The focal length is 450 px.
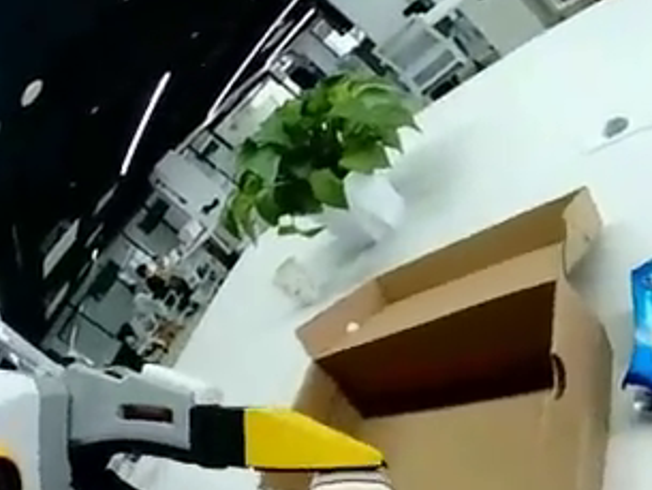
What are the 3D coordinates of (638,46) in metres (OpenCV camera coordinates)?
(0.479, -0.337, 0.540)

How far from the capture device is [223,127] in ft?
19.17

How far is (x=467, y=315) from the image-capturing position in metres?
0.33

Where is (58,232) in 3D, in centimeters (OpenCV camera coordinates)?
(-349.3, -27.6, 518.7)

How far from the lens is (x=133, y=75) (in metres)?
4.32

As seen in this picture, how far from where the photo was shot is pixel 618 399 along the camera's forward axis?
0.836 feet

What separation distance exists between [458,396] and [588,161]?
0.32m

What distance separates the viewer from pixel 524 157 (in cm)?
60.3

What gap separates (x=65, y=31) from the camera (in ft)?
8.89

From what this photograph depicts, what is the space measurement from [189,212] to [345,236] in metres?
5.44

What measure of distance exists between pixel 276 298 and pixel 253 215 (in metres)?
0.36

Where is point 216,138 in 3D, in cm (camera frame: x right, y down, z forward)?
(-146.3, -146.1, 586.1)

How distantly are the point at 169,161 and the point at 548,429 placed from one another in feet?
20.38

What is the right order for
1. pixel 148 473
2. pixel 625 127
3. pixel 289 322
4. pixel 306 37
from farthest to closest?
pixel 306 37, pixel 148 473, pixel 289 322, pixel 625 127

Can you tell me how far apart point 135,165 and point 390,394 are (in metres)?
6.03

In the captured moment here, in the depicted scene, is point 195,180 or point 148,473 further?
point 195,180

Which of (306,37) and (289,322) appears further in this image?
(306,37)

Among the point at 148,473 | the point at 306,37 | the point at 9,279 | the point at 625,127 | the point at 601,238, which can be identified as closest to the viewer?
the point at 601,238

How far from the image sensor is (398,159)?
3.587 ft

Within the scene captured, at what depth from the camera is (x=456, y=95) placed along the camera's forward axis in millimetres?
1101

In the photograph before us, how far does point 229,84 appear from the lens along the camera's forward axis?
573.8cm

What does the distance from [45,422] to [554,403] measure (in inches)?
9.46
